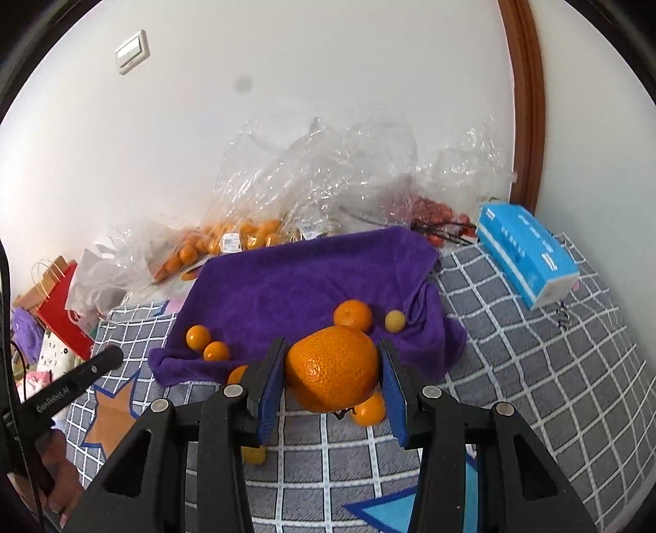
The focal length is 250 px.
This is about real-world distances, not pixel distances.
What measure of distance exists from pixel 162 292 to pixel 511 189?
0.800 m

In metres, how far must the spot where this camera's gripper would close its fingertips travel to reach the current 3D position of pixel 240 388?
0.063

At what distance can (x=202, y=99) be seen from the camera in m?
0.347

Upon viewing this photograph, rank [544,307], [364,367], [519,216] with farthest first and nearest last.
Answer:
1. [519,216]
2. [544,307]
3. [364,367]

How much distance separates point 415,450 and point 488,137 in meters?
0.471

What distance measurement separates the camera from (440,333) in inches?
8.73

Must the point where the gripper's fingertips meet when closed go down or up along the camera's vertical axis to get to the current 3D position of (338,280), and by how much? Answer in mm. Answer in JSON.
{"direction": "up", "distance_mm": 35}

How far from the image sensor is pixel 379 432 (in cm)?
19.5

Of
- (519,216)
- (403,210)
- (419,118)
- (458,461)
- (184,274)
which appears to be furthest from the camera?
(184,274)

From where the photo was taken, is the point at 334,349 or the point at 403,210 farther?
the point at 403,210

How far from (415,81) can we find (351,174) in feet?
0.826

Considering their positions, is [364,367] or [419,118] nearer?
[364,367]

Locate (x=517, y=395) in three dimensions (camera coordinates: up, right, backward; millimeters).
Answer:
(-112, 180, -178)

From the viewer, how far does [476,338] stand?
0.238 meters

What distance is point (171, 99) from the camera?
13.01 inches

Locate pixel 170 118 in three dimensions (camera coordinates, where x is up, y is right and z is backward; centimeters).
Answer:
(32.7, -32.9, -35.9)

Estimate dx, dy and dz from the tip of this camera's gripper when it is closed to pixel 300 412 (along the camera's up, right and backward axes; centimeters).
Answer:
(-9.5, -3.2, -9.5)

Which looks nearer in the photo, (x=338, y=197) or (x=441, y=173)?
(x=338, y=197)

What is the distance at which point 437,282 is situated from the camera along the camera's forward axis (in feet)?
1.020

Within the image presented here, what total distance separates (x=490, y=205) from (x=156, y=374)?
1.657 ft

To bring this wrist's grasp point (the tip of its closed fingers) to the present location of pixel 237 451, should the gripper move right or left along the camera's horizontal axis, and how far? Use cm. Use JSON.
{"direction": "left", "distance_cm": 2.6}

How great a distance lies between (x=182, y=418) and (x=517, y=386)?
0.268 m

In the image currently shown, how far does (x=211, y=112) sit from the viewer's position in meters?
0.369

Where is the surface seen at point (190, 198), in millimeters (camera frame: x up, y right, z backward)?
(180, -318, -480)

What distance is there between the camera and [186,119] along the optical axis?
367 mm

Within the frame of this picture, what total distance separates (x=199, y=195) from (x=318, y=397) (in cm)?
53.2

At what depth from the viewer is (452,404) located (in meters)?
0.065
